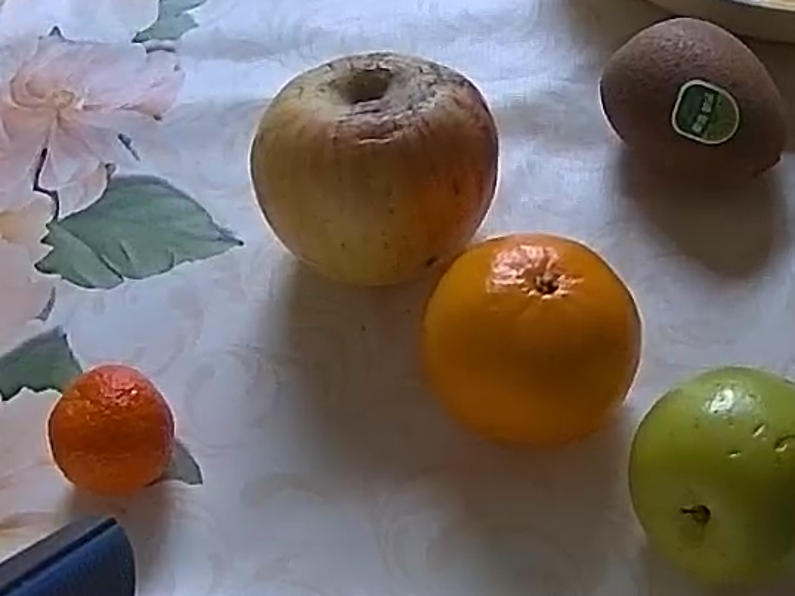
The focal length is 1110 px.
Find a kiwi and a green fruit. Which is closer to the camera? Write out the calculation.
Kiwi: at (687, 98), depth ~ 33.4 cm
Green fruit: at (736, 478), depth ~ 24.5 cm
Comparison: 24.5 < 33.4
Closer to the camera: green fruit
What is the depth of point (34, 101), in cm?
39.5
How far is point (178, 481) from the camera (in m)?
0.30
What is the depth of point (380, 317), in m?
0.33
